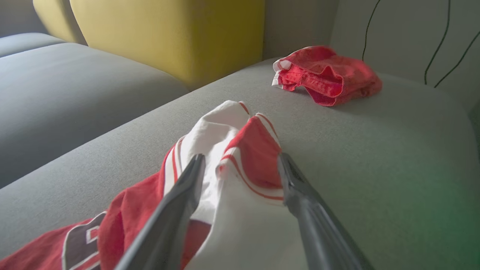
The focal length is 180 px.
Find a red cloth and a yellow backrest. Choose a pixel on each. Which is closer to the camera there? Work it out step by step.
Red cloth: at (339, 80), depth ≈ 27.8 cm
Yellow backrest: at (194, 38), depth ≈ 50.5 cm
Depths: 27.8 < 50.5
Closer to the camera: red cloth
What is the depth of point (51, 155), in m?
0.36
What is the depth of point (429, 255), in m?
0.14
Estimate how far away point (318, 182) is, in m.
0.19
